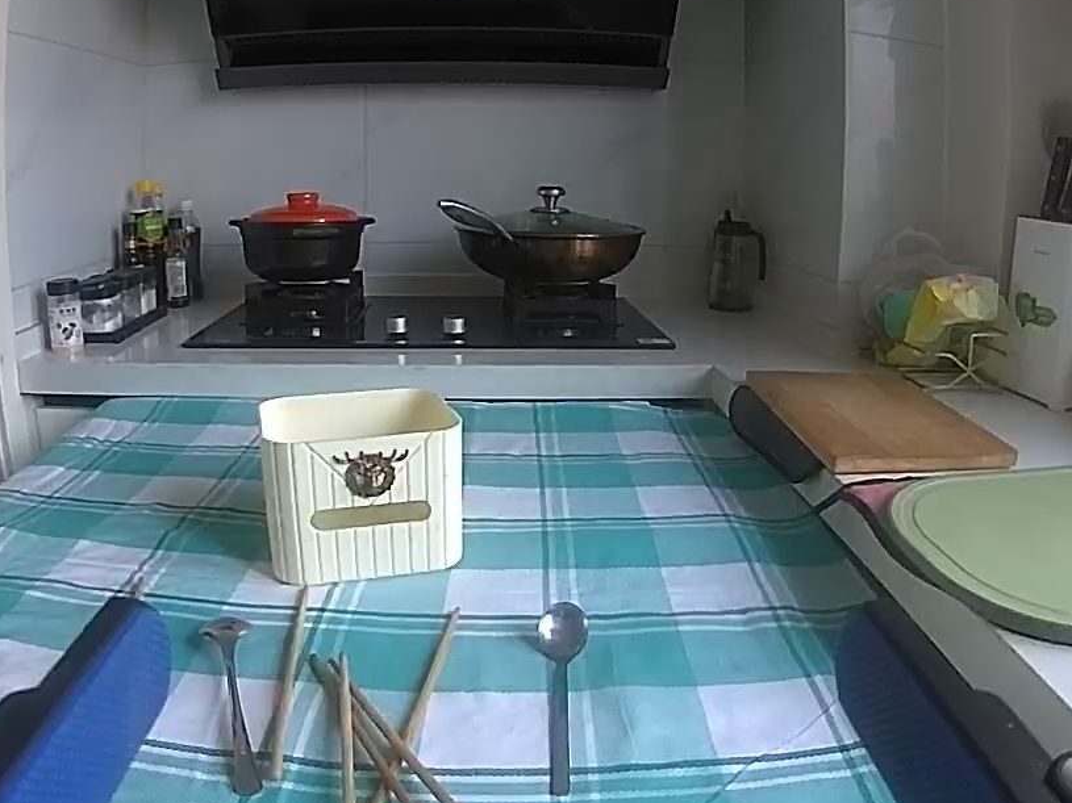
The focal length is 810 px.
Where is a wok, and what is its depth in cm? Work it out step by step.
Location: (547, 246)
Endpoints: (458, 235), (642, 235)
Span in pixels = 642 - 458 = 184 px
Physical span ≈ 30.2 cm
Depth = focal length · physical span / span in pixels = 810 · 30.2 / 184 = 132.9 cm
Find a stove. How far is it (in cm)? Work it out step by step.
Location: (284, 317)
Endpoints: (231, 310), (644, 314)
Span in pixels = √((644 - 231)² + (314 - 310)²) = 413 px
Physical span ≈ 73.1 cm
Depth = focal length · physical span / span in pixels = 810 · 73.1 / 413 = 143.4 cm
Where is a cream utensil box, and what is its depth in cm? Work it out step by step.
Location: (365, 472)
Endpoints: (265, 492), (460, 478)
Span in pixels = √((460 - 265)² + (492 - 478)²) = 196 px
Physical span ≈ 15.7 cm
Depth = focal length · physical span / span in pixels = 810 · 15.7 / 196 = 64.9 cm
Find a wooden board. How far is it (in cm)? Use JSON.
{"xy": [868, 425], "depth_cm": 78.7}
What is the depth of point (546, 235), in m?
1.247
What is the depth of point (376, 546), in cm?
64.2
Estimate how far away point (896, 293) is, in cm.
107.1
